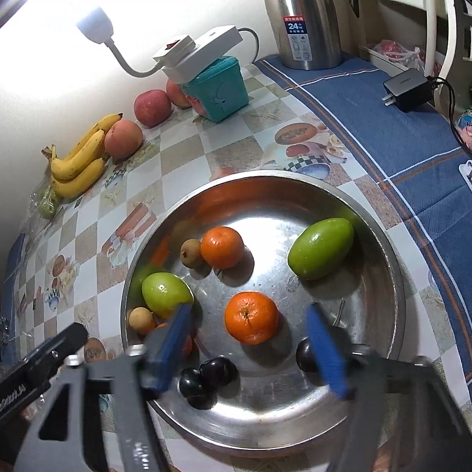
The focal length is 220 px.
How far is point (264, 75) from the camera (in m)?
0.324
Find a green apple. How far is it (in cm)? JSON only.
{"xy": [164, 291], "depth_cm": 17.5}
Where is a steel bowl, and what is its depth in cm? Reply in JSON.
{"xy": [277, 407], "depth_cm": 14.4}
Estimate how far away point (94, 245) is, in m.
0.279
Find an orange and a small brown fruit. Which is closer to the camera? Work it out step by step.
Orange: pixel (251, 315), depth ≈ 14.7 cm
Small brown fruit: pixel (190, 253), depth ≈ 19.7 cm
Depths: 14.7 < 19.7
Closer to the camera: orange
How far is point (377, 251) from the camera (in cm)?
14.2
